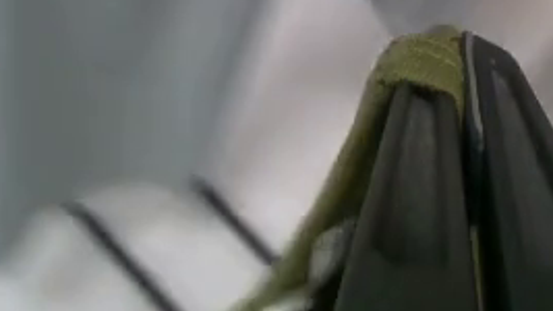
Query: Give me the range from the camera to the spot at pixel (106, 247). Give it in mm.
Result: Roughly 927 mm from the viewpoint.
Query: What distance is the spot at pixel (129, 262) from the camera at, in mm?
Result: I'd estimate 926 mm.
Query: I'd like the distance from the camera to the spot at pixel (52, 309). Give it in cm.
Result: About 88.1 cm from the camera.
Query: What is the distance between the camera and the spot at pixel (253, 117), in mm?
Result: I'd say 1078 mm.
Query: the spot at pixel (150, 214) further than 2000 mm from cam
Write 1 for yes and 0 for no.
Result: 0
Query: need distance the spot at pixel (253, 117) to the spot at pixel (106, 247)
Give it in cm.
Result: The distance is about 29.1 cm.
